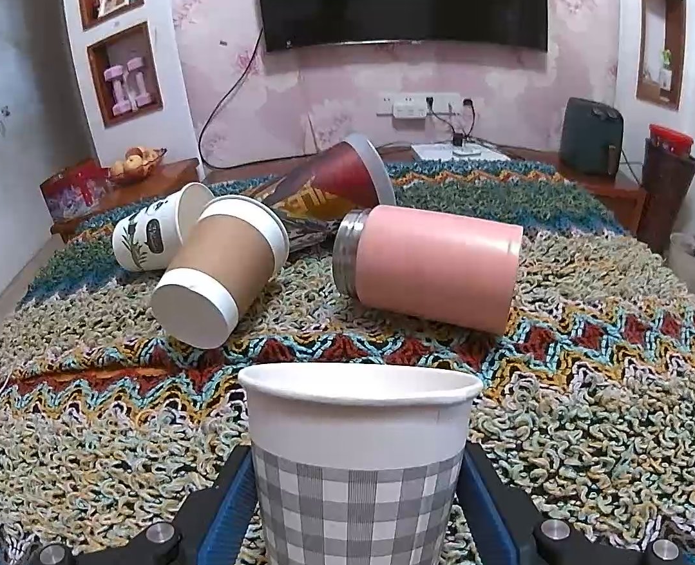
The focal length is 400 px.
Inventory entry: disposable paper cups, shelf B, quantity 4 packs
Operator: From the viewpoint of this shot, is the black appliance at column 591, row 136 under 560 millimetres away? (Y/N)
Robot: N
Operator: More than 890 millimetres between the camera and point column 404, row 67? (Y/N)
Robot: Y
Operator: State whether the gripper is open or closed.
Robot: Open, around a cup
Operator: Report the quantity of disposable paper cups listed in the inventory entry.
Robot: The entry lists 4 packs of disposable paper cups.
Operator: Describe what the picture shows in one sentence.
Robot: A gripper is at a checked paper cup in front of other cups and a pink container lying on a colorful textured cloth, with a wall-mounted screen in the background.
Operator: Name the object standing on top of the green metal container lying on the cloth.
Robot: The metal-rimmed container lying on the cloth is pink, not green, and nothing is standing on it.
